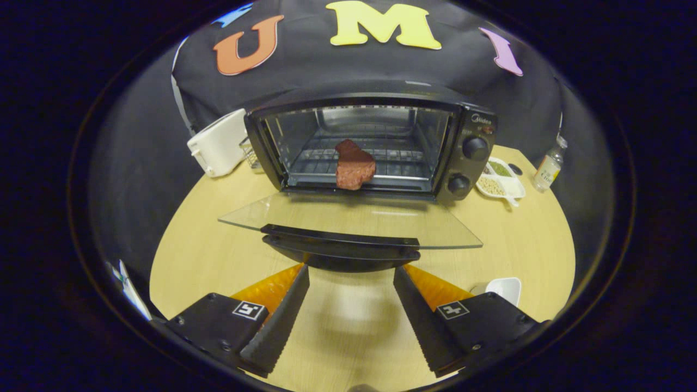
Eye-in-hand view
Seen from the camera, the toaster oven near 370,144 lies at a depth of 37 centimetres.
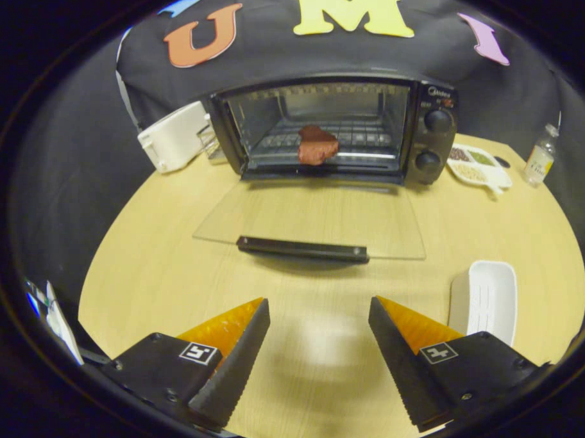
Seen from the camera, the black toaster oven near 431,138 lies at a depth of 21 centimetres.
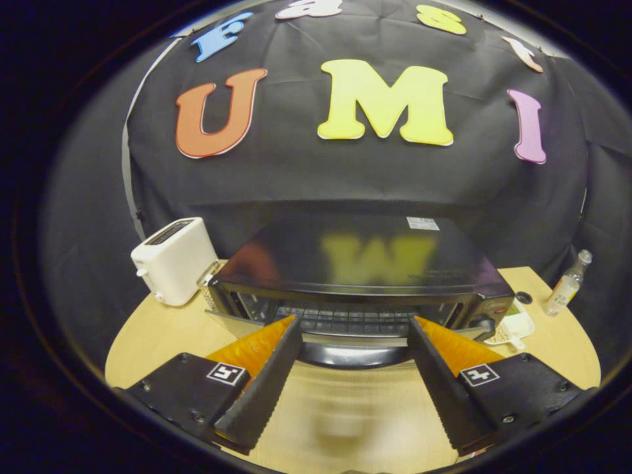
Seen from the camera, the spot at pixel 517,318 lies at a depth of 25 centimetres.
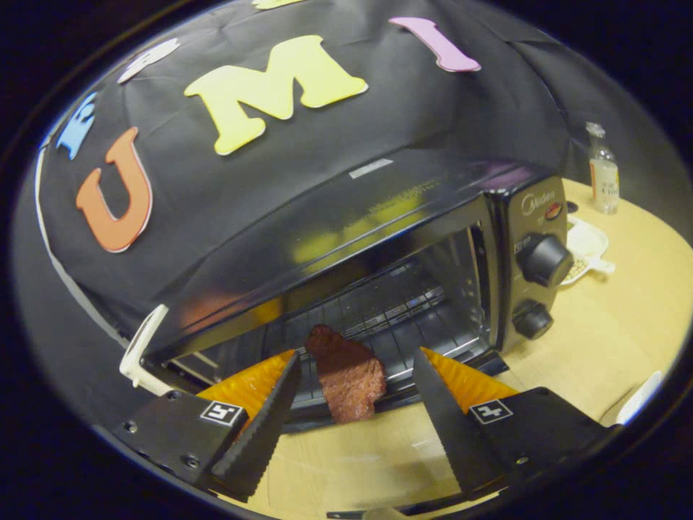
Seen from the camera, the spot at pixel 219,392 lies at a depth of 8 centimetres.
